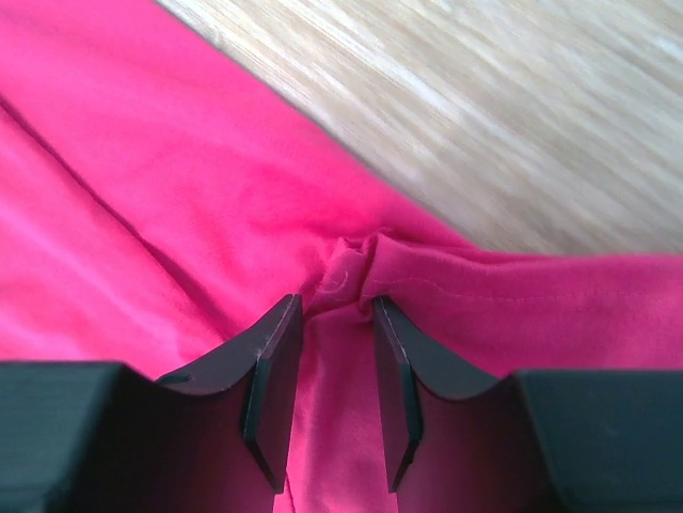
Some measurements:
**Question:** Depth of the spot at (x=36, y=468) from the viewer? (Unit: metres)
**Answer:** It's about 0.030 metres away.

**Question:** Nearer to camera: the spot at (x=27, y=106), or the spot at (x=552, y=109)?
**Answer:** The spot at (x=552, y=109).

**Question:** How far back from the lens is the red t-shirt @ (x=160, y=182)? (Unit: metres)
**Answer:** The camera is 0.173 metres from the red t-shirt @ (x=160, y=182).

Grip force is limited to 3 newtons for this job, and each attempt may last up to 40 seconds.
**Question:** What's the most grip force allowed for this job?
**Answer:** The grip force is limited to 3 newtons.

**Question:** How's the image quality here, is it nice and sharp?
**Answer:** Bright but slightly soft

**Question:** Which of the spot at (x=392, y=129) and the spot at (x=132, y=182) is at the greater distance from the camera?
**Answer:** My answer is the spot at (x=132, y=182).

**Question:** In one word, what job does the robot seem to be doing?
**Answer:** Folding

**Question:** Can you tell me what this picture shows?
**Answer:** Two dark gripper fingers are positioned at a bunched-up edge of bright pinkish-red fabric lying on a pale, wood-grained surface.

